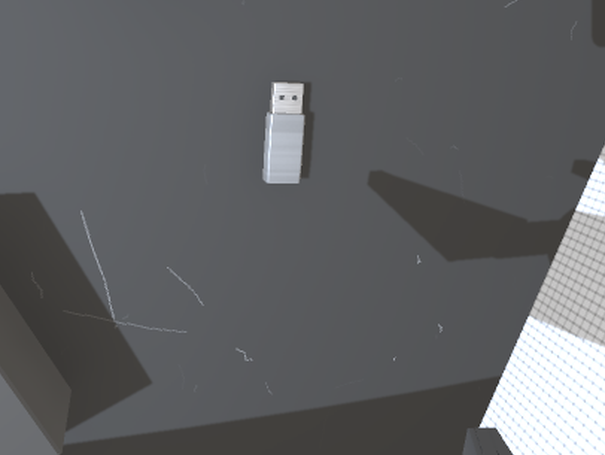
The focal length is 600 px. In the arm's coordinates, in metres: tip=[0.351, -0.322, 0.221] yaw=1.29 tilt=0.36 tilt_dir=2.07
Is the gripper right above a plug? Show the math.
Plug: pixel (283, 135)
Going straight down, the gripper lands at: (162, 185)
Gap right in the image ≈ 0.047 m
Gap up in the image ≈ 0.020 m
Image right, in the arm's axes = (cos(yaw), sin(yaw)) = (cos(1.29), sin(1.29)) = (0.277, 0.961)
Image up, in the arm's axes = (-sin(yaw), cos(yaw)) = (-0.961, 0.277)
Move = gap right · image right + gap up · image up = 0.047 · (0.277, 0.961) + 0.020 · (-0.961, 0.277) = (-0.006, 0.051) m
New position = tip + move = (0.351, -0.322) + (-0.006, 0.051) = (0.345, -0.271) m
Distance to move = √((-0.006)² + 0.051²) = 0.051 m
Lined up (within 0.02 m)? 0.051 ≥ 0.02, so no
